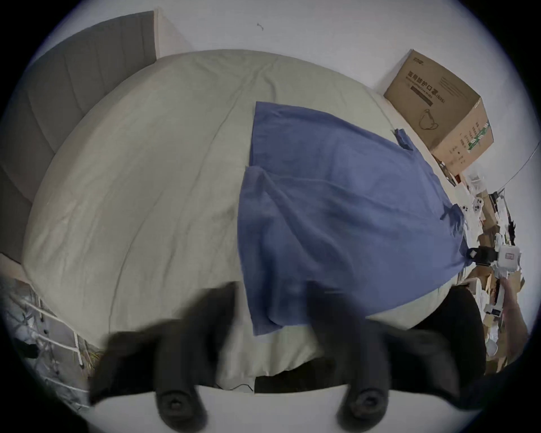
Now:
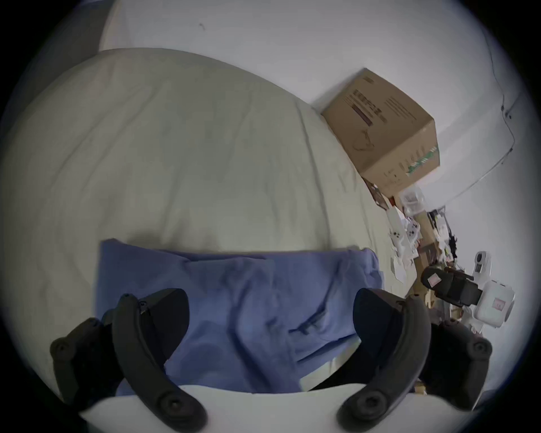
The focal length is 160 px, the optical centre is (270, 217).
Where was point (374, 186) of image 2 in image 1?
[442, 163]
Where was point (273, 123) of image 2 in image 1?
[363, 109]
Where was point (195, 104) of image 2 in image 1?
[308, 93]
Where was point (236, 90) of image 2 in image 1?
[323, 81]
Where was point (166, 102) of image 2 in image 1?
[286, 90]
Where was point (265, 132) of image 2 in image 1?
[363, 116]
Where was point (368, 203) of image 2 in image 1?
[441, 177]
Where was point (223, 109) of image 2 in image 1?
[328, 97]
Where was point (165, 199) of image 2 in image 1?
[335, 155]
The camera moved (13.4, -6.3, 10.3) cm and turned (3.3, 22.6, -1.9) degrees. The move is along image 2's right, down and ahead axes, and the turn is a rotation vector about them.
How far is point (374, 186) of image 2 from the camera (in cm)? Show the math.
Same point in image 1: (442, 163)
Lens distortion: too large to triangulate
Depth by eye ≈ 78.6 cm
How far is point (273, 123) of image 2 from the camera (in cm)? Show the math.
Same point in image 1: (363, 109)
Lens distortion: too large to triangulate
Depth by eye ≈ 40.3 cm
